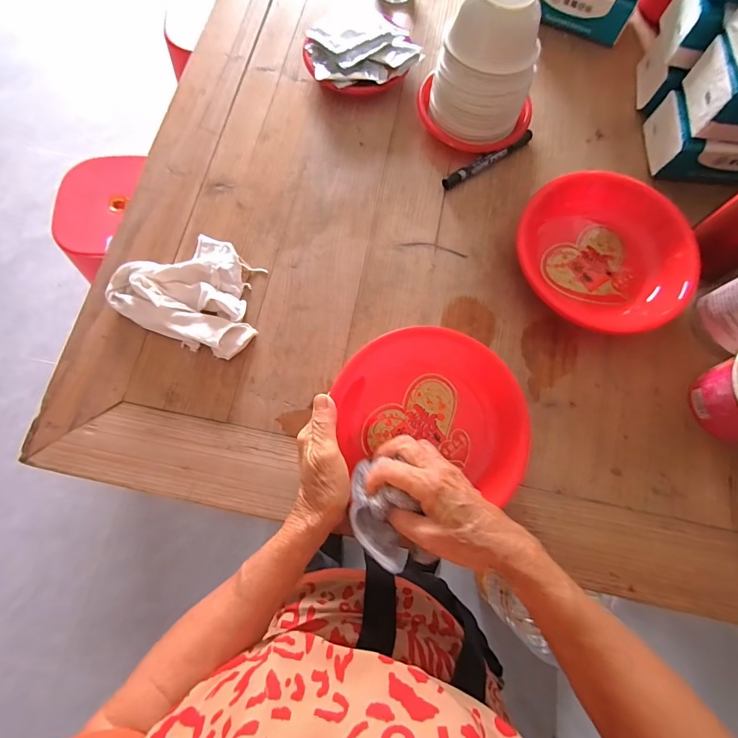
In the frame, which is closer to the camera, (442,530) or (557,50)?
(442,530)

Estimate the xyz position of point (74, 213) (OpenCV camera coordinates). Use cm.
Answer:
(-66.3, -35.0, 87.7)

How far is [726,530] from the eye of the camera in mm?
389

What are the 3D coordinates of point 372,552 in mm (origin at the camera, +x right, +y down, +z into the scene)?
(3, 148, 315)

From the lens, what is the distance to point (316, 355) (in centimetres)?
42.7

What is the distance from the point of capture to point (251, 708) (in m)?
0.232

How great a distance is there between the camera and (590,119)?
52.3cm

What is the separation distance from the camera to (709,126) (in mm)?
420

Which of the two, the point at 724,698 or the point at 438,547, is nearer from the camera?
the point at 438,547

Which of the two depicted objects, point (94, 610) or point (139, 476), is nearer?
point (139, 476)

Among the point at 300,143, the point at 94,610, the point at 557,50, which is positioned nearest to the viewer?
the point at 300,143

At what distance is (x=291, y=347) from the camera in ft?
1.411

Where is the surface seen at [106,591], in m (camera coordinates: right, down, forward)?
(-0.721, 0.610, 1.072)

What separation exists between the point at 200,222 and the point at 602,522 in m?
0.553

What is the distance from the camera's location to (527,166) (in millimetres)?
494

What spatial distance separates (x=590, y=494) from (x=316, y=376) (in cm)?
30.7

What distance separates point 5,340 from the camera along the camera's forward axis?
1227 millimetres

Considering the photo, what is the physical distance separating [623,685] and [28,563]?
56.70 inches

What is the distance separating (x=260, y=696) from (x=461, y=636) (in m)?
0.221

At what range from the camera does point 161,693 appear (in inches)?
10.53

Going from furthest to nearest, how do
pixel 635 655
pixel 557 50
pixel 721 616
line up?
pixel 557 50 → pixel 721 616 → pixel 635 655

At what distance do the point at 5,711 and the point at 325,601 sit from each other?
1.260 m

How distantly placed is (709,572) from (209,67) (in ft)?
2.734
